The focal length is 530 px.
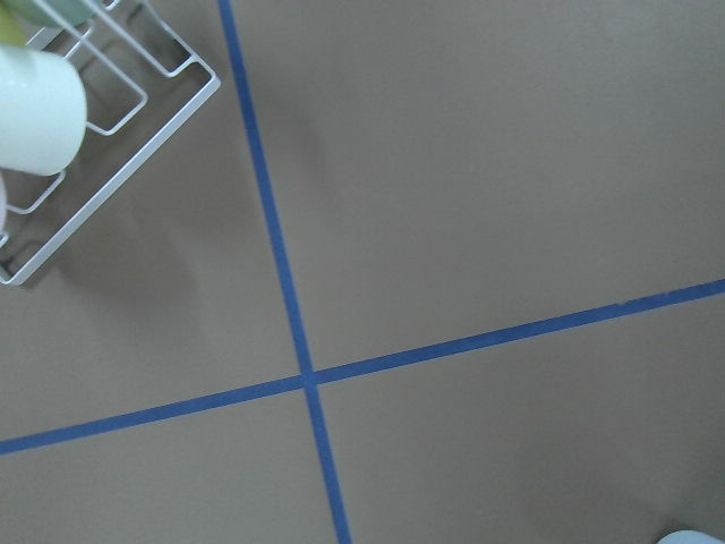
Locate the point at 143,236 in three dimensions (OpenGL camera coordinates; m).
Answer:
(-0.170, 0.030, -0.408)

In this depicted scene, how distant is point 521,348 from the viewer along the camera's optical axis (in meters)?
0.39

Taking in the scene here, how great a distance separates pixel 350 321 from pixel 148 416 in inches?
6.65

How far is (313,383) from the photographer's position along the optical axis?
1.286 feet

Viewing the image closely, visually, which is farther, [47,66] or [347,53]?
[347,53]

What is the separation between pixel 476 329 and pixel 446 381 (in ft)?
0.14

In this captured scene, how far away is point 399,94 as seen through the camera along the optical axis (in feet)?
1.33

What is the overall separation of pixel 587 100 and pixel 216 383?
1.150ft

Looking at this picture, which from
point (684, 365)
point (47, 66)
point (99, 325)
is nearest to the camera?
point (47, 66)

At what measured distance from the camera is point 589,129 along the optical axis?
393mm

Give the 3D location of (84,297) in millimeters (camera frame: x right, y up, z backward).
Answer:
(-216, -17, -408)

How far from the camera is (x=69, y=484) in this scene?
398mm

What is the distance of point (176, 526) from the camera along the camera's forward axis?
15.42 inches

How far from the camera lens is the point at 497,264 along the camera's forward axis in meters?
0.39

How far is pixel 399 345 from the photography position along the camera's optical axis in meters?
0.39

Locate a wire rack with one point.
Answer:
(113, 126)

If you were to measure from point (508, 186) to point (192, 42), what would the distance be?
272mm

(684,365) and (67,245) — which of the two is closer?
(684,365)
